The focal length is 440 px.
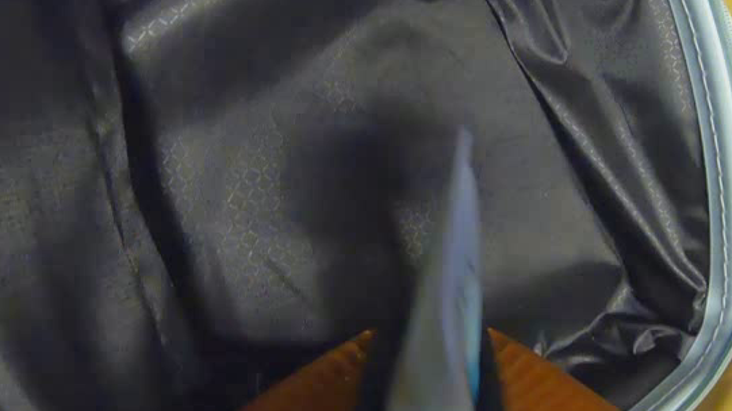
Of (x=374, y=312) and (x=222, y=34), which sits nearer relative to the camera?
(x=222, y=34)

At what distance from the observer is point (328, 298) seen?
137mm

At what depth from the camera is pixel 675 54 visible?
0.11 metres

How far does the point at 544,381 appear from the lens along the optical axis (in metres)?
0.10

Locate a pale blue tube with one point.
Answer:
(447, 279)

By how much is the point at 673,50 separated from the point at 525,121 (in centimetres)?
6.3

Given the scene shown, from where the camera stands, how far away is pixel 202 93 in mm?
119

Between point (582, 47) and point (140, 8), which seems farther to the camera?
point (582, 47)

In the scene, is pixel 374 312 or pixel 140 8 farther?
pixel 374 312

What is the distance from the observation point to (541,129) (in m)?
0.15

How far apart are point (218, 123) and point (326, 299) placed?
0.07 meters

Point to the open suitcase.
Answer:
(708,76)

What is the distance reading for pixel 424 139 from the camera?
13.8 centimetres

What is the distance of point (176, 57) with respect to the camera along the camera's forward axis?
114 millimetres

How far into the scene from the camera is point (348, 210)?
0.14 meters

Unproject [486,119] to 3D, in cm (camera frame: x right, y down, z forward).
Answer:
(4.1, -3.3, 14.2)

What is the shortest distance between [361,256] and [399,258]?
0.01 metres

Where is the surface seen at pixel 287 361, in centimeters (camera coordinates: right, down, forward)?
(-2.8, 6.0, 13.8)

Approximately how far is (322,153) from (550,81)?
87mm
